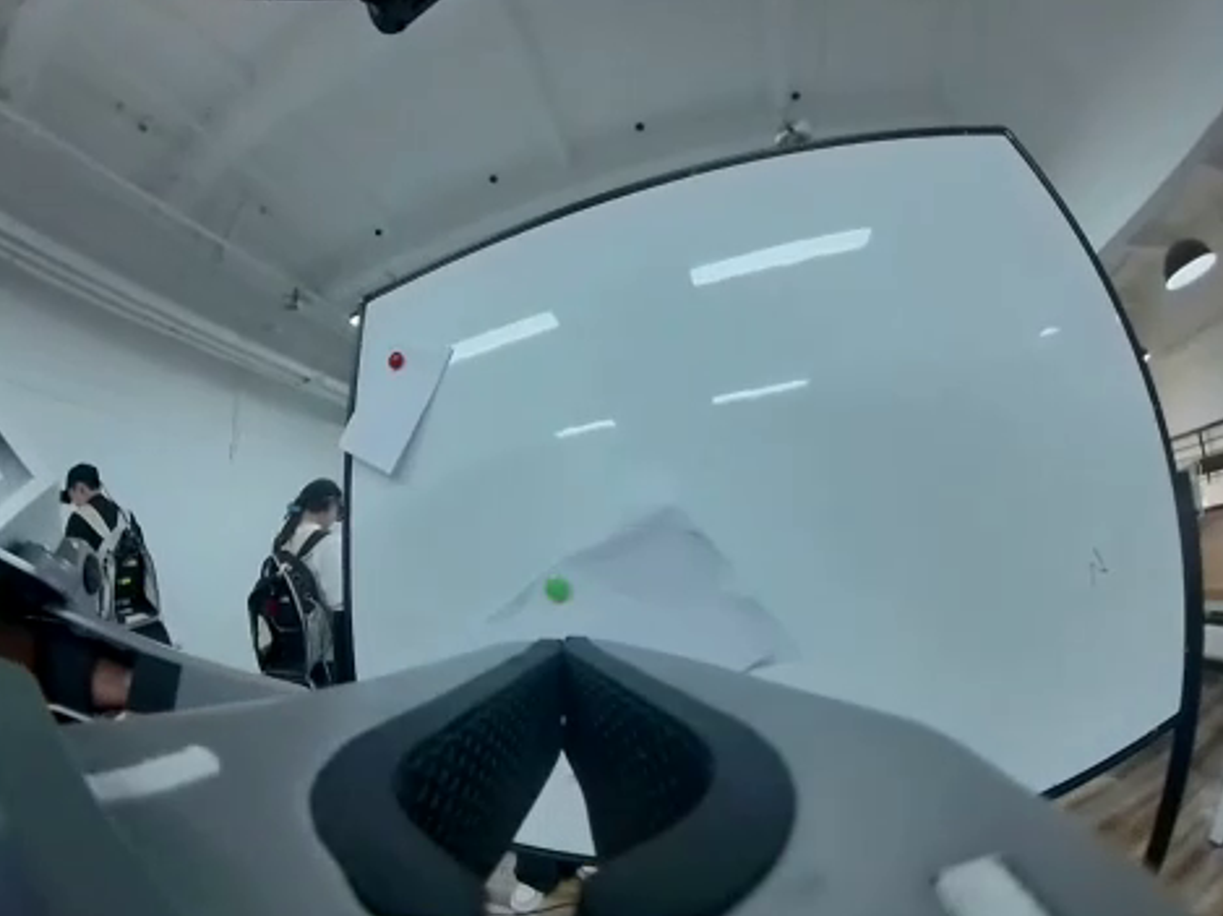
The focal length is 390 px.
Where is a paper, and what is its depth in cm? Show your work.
Position in the image: (397, 390)
Endpoints: (360, 461), (418, 344)
Span in the image = √((418 - 360)² + (461 - 344)²) = 131 px
Physical span ≈ 19.7 cm
Depth = focal length · physical span / span in the image = 390 · 19.7 / 131 = 58.6 cm
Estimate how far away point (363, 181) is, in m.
2.114
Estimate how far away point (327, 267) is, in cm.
272.1
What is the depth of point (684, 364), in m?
0.416
